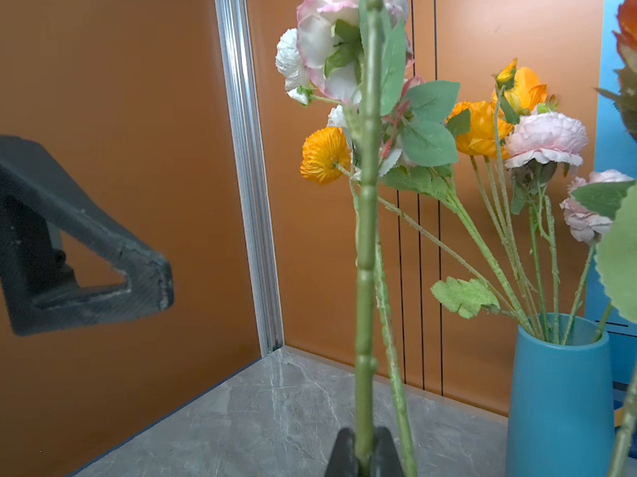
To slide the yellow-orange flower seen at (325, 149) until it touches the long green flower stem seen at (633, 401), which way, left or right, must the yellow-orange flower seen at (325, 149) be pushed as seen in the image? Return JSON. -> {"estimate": "right"}
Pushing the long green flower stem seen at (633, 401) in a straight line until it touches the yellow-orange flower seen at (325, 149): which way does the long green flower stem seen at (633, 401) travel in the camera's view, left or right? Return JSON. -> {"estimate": "left"}
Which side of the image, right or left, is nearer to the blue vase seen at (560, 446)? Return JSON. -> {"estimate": "right"}
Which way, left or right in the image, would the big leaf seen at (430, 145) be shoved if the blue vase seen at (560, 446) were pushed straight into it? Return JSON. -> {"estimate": "left"}
